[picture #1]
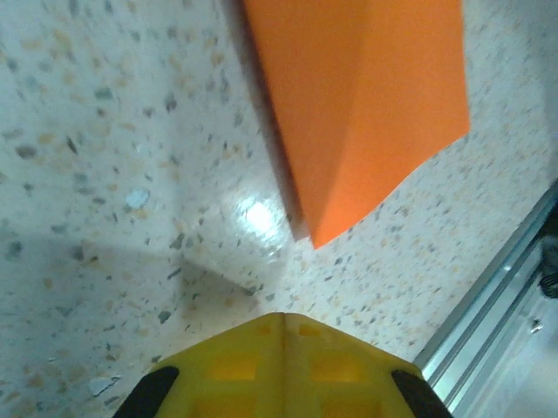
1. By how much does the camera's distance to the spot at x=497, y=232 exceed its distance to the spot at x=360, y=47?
87 mm
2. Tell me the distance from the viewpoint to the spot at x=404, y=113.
112 mm
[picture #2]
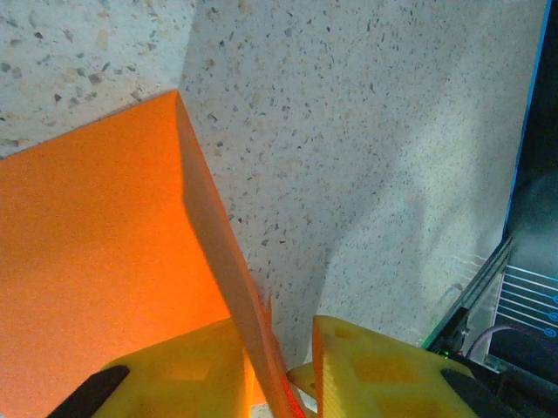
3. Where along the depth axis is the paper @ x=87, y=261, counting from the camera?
109 mm
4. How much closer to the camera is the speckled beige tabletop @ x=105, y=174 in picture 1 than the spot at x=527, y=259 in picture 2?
518 mm
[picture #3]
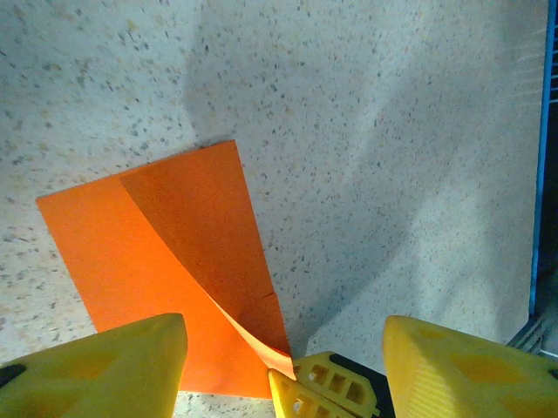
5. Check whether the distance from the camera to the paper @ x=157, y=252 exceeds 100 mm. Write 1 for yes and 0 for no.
1
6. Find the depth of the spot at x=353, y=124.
245 mm
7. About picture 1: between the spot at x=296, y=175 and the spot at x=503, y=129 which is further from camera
The spot at x=503, y=129
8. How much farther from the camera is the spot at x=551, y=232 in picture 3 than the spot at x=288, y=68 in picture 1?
462 mm
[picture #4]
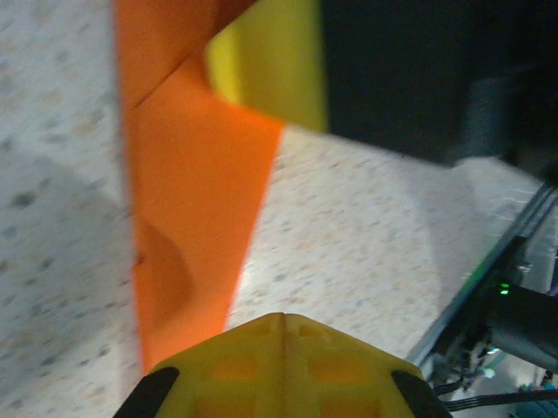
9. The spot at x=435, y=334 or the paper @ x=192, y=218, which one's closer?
The paper @ x=192, y=218
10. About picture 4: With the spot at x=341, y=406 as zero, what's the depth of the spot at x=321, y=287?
97 mm
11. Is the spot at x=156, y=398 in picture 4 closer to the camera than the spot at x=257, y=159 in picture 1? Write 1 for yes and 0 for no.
1
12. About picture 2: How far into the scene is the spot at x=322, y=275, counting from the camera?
207 mm
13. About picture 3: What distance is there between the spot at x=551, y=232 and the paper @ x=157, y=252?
628 mm
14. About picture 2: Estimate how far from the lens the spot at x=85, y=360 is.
117 mm
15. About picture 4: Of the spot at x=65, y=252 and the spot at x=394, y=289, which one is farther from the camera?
The spot at x=394, y=289
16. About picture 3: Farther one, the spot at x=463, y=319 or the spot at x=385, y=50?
The spot at x=463, y=319
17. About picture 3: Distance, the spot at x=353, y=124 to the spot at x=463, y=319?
291 mm
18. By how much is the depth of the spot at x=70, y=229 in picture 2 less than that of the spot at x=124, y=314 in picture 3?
56 mm
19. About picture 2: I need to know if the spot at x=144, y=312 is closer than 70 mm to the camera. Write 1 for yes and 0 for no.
0
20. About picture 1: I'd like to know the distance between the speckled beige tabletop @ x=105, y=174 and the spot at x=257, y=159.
35 mm
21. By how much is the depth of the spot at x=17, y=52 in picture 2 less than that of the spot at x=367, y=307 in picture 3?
191 mm
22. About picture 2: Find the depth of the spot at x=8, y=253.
95 mm
